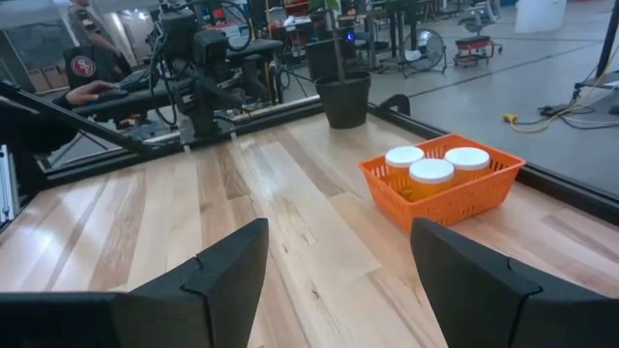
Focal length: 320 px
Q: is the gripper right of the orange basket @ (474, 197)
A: Nope.
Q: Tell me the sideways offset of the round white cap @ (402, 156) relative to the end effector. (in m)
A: Right: 0.096 meters.
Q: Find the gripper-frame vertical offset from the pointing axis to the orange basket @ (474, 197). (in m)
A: Down: 0.082 meters.
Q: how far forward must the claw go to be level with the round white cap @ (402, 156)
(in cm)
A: 25.6 centimeters.
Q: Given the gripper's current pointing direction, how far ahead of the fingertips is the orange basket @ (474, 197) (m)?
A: 0.208 meters.
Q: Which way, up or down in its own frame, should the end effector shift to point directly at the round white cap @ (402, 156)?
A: Down.
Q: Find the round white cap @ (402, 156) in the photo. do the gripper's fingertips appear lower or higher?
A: Lower.
